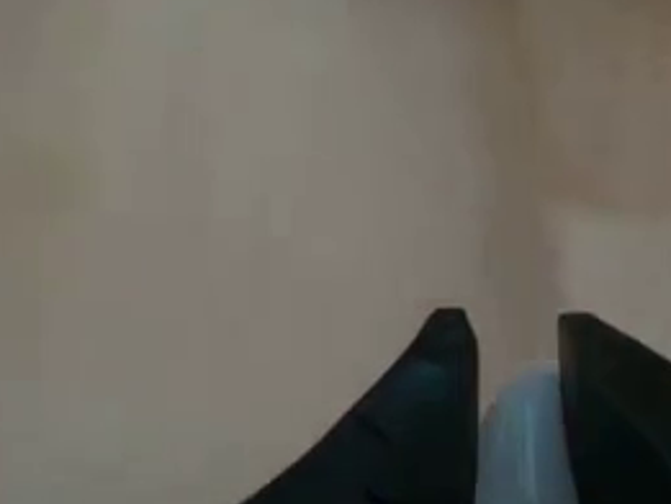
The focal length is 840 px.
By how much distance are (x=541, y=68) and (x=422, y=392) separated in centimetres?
12.6

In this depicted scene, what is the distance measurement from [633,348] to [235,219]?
0.096 metres

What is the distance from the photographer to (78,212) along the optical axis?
0.169m

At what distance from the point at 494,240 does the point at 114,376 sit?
7.6 centimetres

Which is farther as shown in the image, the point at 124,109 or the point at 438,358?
the point at 124,109

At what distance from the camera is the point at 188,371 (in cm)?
15.5

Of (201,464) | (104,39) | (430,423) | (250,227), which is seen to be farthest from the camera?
(104,39)

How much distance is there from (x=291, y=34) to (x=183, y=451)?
9.4cm

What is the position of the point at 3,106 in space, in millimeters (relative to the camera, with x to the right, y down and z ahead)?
(-67, -30, 180)

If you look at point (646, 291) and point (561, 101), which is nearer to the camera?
point (646, 291)

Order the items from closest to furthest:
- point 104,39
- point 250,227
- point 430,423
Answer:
point 430,423 < point 250,227 < point 104,39

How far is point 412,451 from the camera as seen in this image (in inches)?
2.72

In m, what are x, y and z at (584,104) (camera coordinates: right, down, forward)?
(0.057, -0.034, 0.183)

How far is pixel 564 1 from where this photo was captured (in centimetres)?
19.7

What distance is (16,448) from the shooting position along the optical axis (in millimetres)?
149

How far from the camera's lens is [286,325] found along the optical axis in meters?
0.159

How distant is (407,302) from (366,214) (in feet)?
0.067

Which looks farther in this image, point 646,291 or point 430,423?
point 646,291

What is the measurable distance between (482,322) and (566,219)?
0.099ft

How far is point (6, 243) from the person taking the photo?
16.7 cm

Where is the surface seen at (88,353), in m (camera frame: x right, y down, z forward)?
(-0.043, 0.018, 0.157)

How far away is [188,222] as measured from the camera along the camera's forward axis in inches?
6.64

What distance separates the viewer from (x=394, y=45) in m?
0.189
